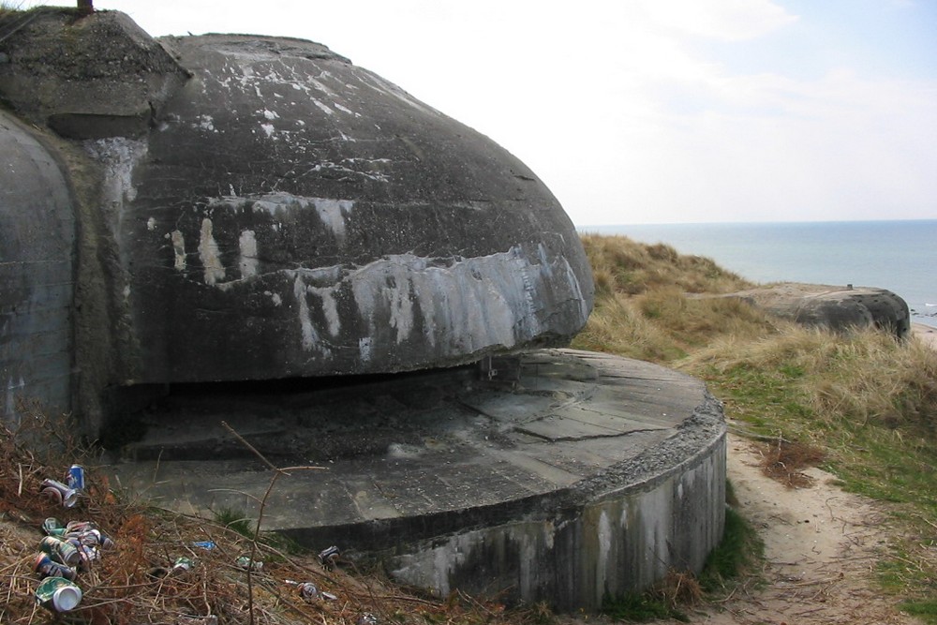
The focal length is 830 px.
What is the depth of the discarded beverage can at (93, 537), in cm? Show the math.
Edges: (67, 535), (113, 544)
Actual size ≈ 11.7 cm
Size in pixels = √((113 − 67)² + (544 − 535)²) = 47 px
Depth = focal length × actual size ÷ size in pixels = 830 × 11.7 ÷ 47 = 206.6 cm
